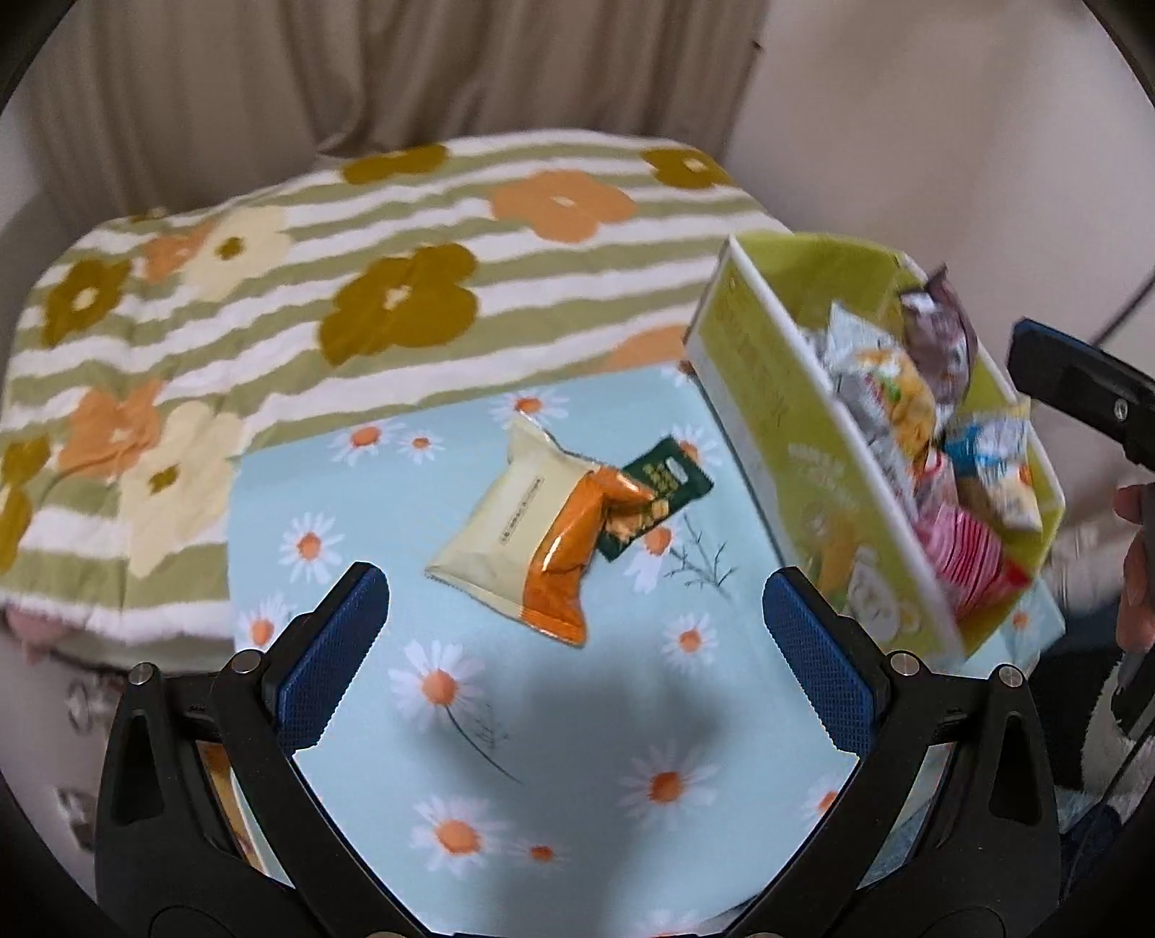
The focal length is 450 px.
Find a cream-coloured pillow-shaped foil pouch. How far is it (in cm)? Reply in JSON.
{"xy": [499, 527], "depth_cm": 24.5}
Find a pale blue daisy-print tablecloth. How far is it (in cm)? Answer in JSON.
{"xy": [506, 765], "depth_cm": 21.1}
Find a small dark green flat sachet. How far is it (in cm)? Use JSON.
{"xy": [661, 491], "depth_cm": 30.6}
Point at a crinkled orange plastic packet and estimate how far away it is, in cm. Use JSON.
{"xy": [571, 556], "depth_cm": 24.1}
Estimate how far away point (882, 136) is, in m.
0.643
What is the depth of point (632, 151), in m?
0.987
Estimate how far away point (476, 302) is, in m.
0.651
